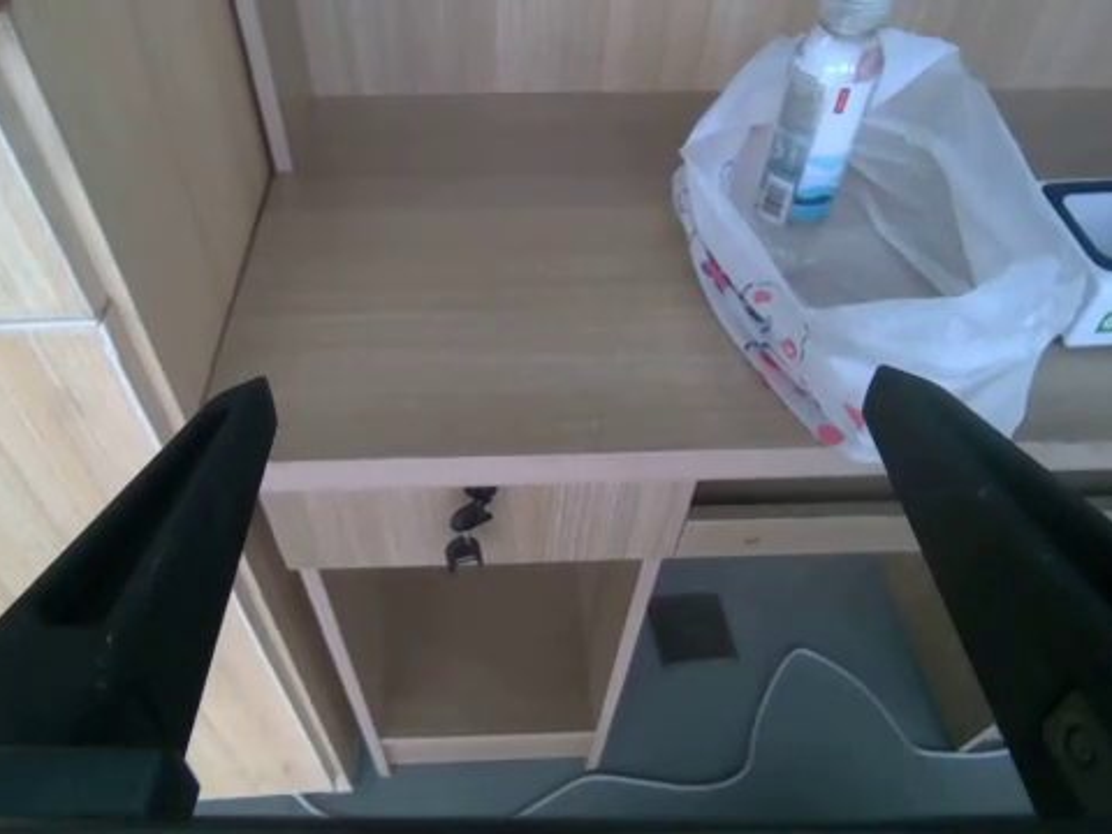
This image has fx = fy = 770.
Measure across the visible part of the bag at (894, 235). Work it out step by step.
Actual span ≈ 22.1 cm
Endpoints: (725, 326), (1027, 164)
Span in the image = √((1027 − 725)² + (326 − 164)²) = 343 px
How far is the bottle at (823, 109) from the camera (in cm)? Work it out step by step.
Actual span ≈ 5.0 cm
Endpoints: (785, 97), (860, 121)
Span in the image = √((860 − 785)² + (121 − 97)²) = 79 px
Distance = focal length × actual span ÷ span in the image = 770 × 5.0 ÷ 79 = 48.7 cm
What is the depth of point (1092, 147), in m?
0.721
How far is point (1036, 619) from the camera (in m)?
0.088
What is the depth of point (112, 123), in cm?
36.6
